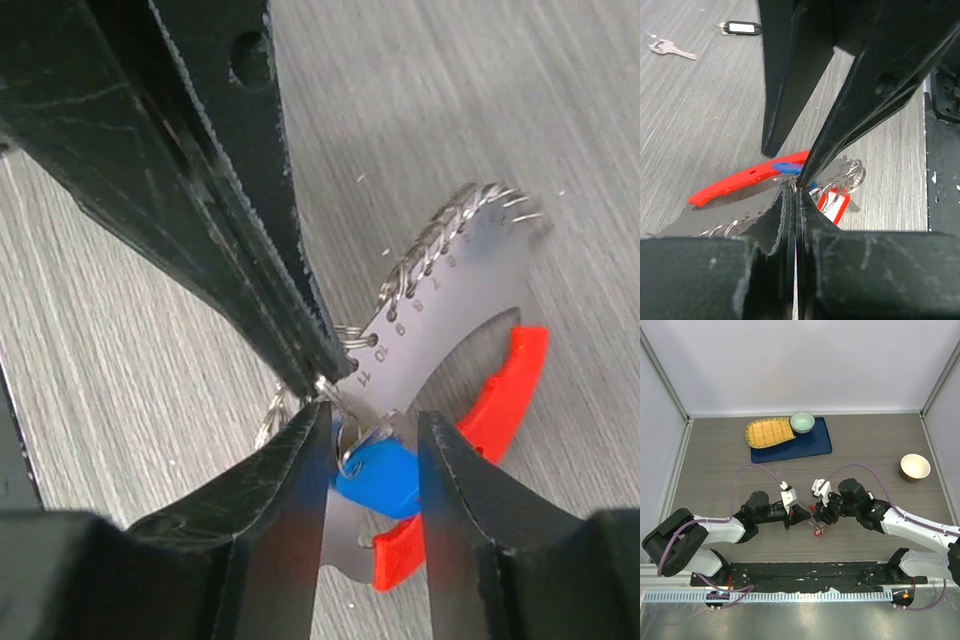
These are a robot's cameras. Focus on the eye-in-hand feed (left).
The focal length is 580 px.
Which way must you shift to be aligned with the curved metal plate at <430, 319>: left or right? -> Right, I think.
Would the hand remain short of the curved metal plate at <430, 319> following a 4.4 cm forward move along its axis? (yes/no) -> yes
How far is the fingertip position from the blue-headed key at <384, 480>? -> I'd put it at 31 mm.
